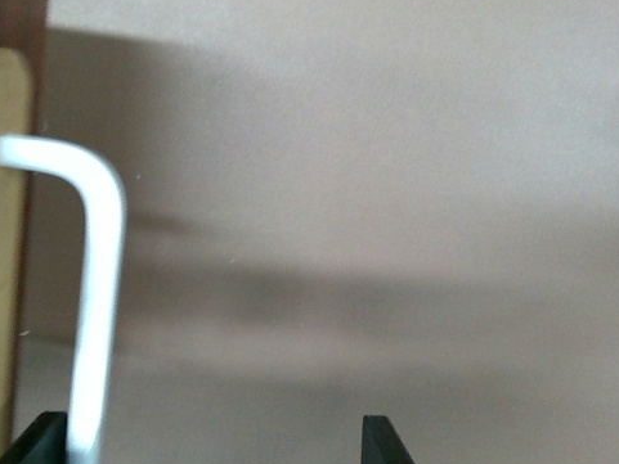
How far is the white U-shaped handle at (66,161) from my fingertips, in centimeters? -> It measures 9.6 centimeters.
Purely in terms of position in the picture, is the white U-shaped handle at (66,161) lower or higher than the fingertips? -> The white U-shaped handle at (66,161) is higher in the picture.
